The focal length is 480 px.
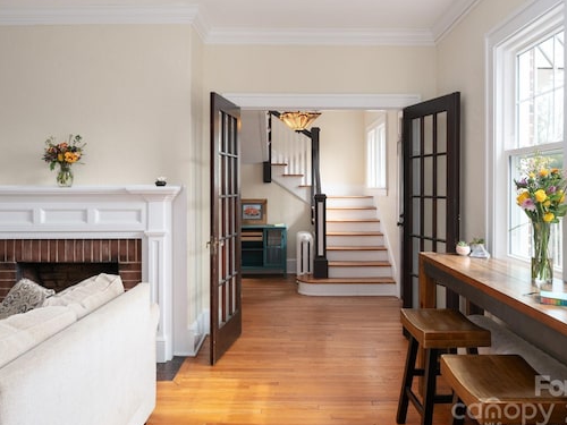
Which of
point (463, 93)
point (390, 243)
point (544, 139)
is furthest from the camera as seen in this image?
point (390, 243)

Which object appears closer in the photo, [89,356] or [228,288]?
[89,356]

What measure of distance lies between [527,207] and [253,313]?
137 inches

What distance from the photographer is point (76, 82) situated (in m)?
4.00

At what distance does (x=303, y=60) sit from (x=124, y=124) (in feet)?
5.65

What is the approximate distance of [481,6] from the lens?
136 inches

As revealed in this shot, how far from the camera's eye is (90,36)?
398 centimetres

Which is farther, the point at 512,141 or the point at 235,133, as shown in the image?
the point at 235,133

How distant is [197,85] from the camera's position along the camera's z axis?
4218 millimetres

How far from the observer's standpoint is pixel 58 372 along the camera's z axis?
1.63 m

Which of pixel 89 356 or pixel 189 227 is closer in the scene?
pixel 89 356

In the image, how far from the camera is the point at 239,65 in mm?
4458

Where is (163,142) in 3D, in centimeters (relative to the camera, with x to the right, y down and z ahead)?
(-99, -58, 399)

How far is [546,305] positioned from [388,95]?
9.79ft

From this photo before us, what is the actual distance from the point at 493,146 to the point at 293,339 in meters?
2.32

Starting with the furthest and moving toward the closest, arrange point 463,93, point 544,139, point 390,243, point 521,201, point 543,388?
point 390,243 > point 463,93 > point 544,139 > point 521,201 > point 543,388

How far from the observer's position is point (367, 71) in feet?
14.7

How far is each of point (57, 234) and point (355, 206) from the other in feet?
16.3

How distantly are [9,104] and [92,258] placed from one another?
1.48m

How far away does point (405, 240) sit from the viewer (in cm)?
453

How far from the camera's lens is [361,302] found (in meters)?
5.74

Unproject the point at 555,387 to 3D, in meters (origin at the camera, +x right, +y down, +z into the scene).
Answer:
(1.02, 0.66, 1.82)

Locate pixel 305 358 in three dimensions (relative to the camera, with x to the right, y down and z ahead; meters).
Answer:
(0.18, 1.15, 3.82)
